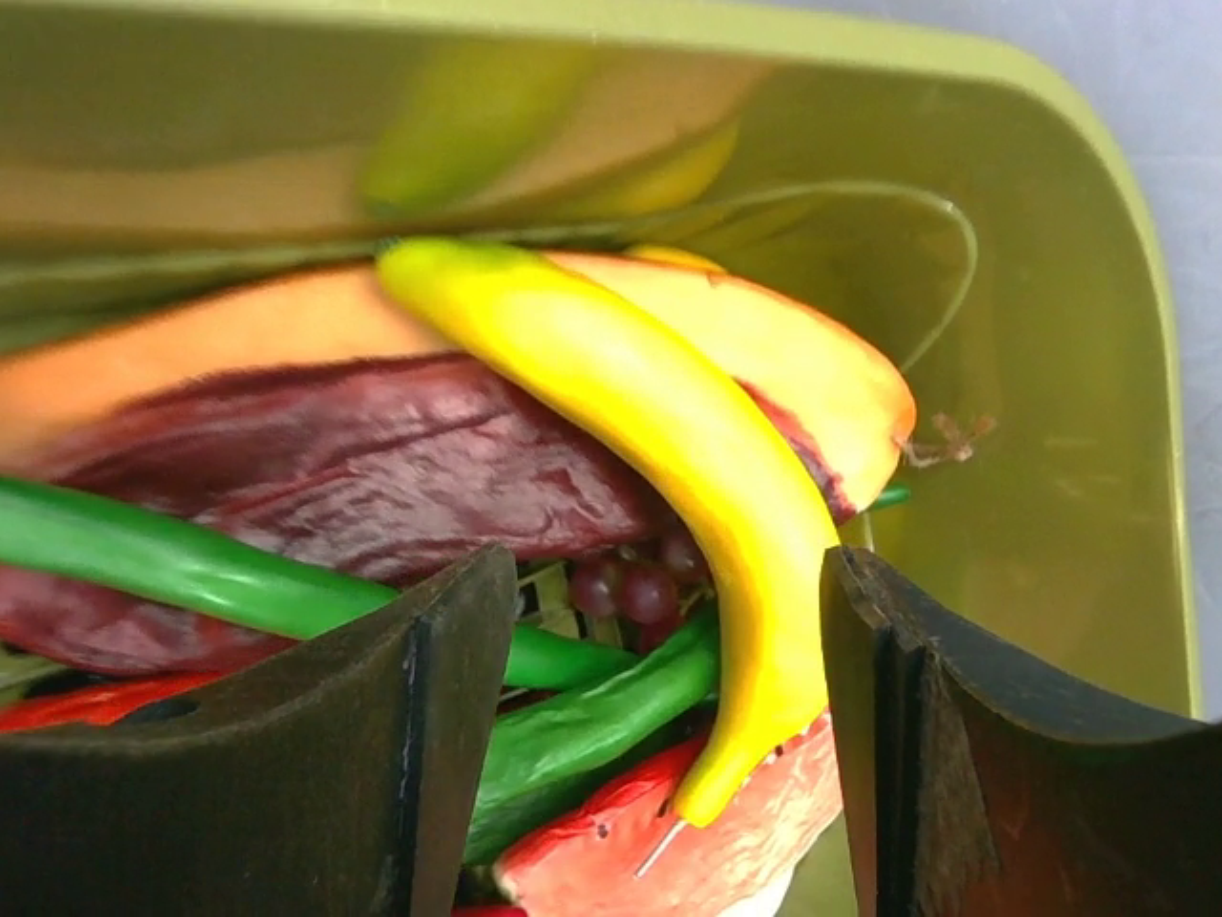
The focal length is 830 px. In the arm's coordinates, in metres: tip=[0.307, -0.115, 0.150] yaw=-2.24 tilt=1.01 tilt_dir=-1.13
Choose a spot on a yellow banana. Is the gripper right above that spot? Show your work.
Yellow banana: pixel (550, 325)
Where the gripper would land: (504, 531)
Gap right in the picture ≈ -0.004 m
Gap up in the picture ≈ 0.047 m
Picture right, in the arm's axes = (cos(yaw), sin(yaw)) = (cos(-2.24), sin(-2.24)) = (-0.620, -0.784)
Picture up, in the arm's axes = (-sin(yaw), cos(yaw)) = (0.784, -0.620)
Move = gap right * picture right + gap up * picture up = -0.004 * (-0.620, -0.784) + 0.047 * (0.784, -0.620) = (0.039, -0.026) m
New position = tip + move = (0.307, -0.115) + (0.039, -0.026) = (0.346, -0.141) m
Length of the move = sqrt(0.039^2 + (-0.026)^2) = 0.047 m
Lined up (within 0.02 m)? 0.047 >= 0.02, so no
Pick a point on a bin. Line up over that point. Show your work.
Bin: pixel (161, 148)
Where the gripper would land: (504, 531)
Gap right in the picture ≈ -0.075 m
Gap up in the picture ≈ 0.062 m
Picture right, in the arm's axes = (cos(yaw), sin(yaw)) = (cos(-2.24), sin(-2.24)) = (-0.620, -0.784)
Picture up, in the arm's axes = (-sin(yaw), cos(yaw)) = (0.784, -0.620)
Move = gap right * picture right + gap up * picture up = -0.075 * (-0.620, -0.784) + 0.062 * (0.784, -0.620) = (0.095, 0.020) m
New position = tip + move = (0.307, -0.115) + (0.095, 0.020) = (0.402, -0.095) m
Length of the move = sqrt(0.095^2 + 0.020^2) = 0.097 m
Lined up already (within 0.02 m)? 0.097 >= 0.02, so no
